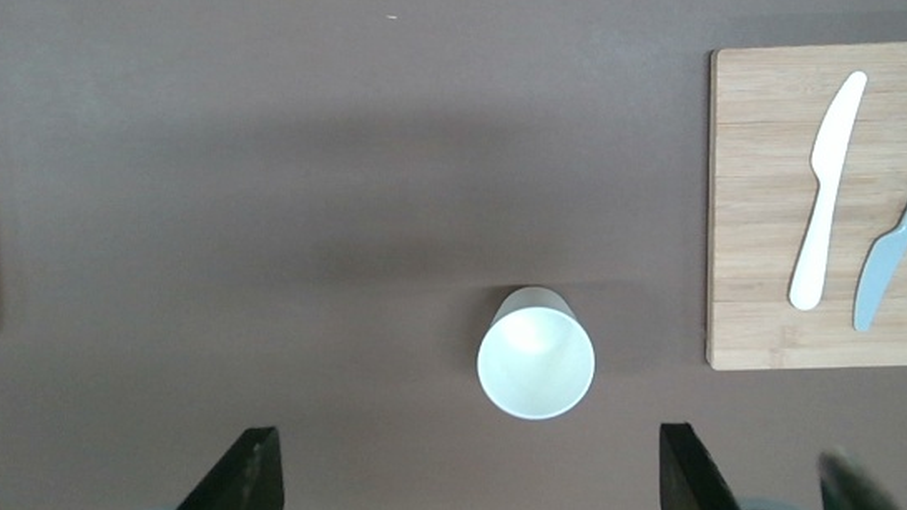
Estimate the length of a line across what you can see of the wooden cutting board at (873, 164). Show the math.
Real size ≈ 23.6 cm
Edges: (873, 45), (873, 364)
Size in the image = 364 - 45 = 319 px
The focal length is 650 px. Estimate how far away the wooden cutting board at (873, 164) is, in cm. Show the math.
Distance = focal length · real size / size in the image = 650 · 23.6 / 319 = 48.1 cm
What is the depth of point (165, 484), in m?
0.52
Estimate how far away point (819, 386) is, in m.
0.50
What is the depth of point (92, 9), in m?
0.46
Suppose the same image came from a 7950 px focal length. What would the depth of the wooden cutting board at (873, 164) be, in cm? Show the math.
Distance = focal length · real size / size in the image = 7950 · 23.6 / 319 = 588.2 cm
